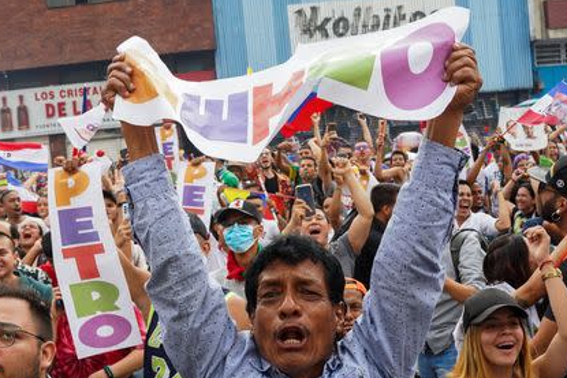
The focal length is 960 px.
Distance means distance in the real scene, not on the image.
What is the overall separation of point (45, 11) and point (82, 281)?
29590 mm

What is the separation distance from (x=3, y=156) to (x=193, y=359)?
10.1 m

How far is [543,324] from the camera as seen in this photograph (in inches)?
167

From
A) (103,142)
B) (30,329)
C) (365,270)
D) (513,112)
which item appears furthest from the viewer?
(103,142)

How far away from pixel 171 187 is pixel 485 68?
108ft

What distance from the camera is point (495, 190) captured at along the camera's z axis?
1261 cm

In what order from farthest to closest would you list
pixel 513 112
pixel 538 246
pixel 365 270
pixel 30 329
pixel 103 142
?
pixel 103 142 → pixel 513 112 → pixel 365 270 → pixel 538 246 → pixel 30 329

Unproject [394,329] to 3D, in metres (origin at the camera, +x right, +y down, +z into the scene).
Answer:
(0.29, 0.37, 2.51)

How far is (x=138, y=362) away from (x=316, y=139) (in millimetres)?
5003

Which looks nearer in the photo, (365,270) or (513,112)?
(365,270)

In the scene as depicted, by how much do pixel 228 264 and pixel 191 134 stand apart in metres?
3.33

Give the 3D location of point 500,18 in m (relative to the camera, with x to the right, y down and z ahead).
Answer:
(7.62, -5.97, 34.59)

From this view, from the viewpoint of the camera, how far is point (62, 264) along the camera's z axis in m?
5.24

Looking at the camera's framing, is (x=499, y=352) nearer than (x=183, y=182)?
Yes

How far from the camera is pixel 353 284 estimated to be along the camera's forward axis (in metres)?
5.13

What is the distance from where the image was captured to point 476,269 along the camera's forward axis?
6482 millimetres

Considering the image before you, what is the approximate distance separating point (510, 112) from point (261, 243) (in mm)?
8989

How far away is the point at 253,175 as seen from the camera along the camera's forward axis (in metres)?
13.7

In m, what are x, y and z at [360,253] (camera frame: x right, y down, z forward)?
(0.53, 0.44, 6.63)

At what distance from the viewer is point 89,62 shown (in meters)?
33.2

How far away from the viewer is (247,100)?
3.07 m

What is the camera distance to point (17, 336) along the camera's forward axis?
10.1 ft

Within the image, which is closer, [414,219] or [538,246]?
[414,219]
